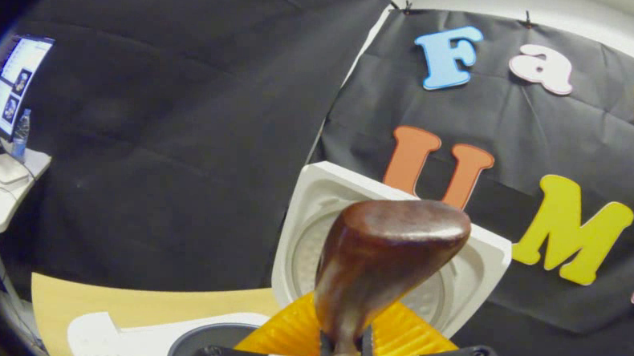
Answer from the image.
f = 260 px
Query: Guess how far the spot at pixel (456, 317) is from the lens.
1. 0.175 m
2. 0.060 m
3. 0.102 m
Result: 1. 0.175 m
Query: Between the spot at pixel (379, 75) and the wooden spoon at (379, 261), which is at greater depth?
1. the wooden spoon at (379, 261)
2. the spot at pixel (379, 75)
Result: 2. the spot at pixel (379, 75)
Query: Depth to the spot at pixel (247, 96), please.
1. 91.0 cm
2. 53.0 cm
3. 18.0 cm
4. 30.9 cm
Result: 1. 91.0 cm
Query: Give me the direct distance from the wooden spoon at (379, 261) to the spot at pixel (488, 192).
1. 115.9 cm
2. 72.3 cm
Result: 2. 72.3 cm
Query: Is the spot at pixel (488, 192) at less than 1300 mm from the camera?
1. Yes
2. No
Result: 1. Yes
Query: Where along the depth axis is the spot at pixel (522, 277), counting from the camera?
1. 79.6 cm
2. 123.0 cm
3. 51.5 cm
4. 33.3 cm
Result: 3. 51.5 cm
